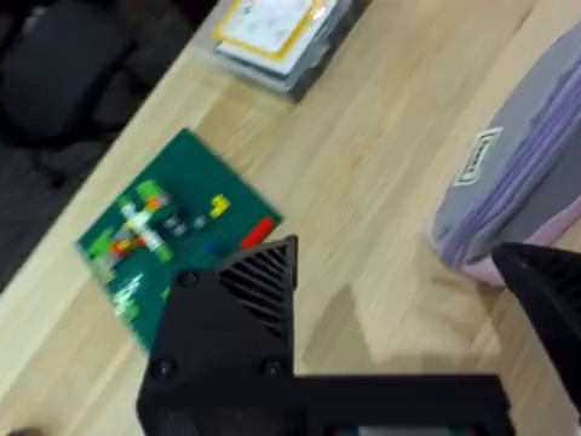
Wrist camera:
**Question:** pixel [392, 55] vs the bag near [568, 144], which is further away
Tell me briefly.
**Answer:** Probably pixel [392, 55].

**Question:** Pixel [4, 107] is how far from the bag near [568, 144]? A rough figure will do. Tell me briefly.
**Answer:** Straight line: 1532 mm.

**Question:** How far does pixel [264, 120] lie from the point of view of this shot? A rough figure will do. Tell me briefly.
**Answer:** I'd estimate 428 mm.

